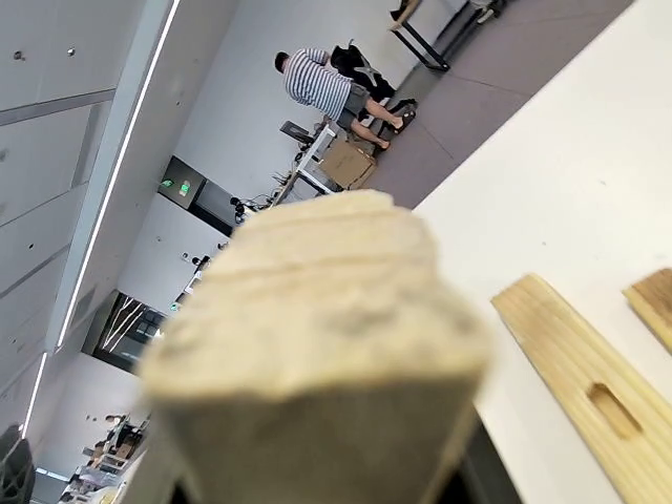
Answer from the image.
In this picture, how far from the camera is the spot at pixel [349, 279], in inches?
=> It's 2.5 in away.
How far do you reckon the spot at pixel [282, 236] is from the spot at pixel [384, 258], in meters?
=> approx 0.029 m
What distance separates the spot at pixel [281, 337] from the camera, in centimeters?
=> Close to 5.6 cm.
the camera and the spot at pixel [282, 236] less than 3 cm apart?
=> No.
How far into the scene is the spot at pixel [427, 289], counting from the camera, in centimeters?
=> Roughly 6.0 cm.
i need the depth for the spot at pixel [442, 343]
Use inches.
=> Approximately 2.1 in.
